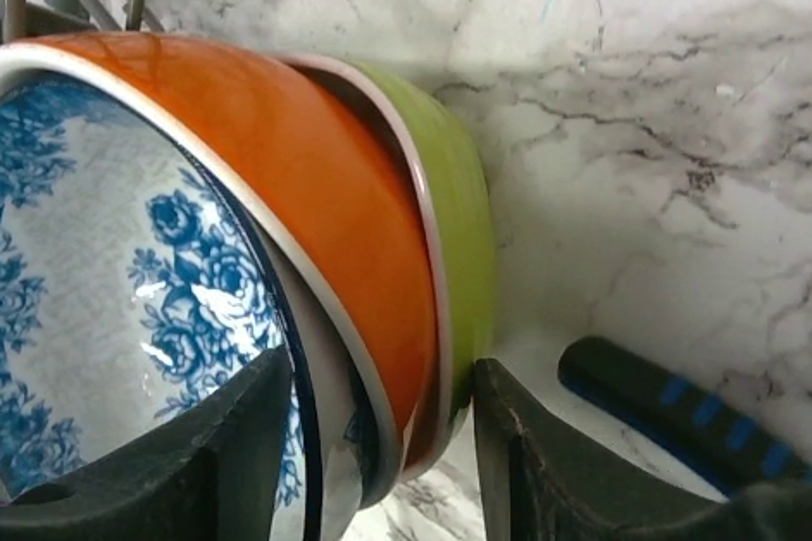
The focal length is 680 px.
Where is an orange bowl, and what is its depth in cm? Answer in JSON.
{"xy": [311, 174], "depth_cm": 11.6}
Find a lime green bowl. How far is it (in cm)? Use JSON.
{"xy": [430, 145], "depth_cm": 13.8}
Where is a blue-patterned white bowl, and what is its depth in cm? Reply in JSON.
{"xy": [116, 288], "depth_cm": 18.0}
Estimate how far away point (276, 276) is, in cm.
11.0
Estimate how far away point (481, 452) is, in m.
0.132
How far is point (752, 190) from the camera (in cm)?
13.3
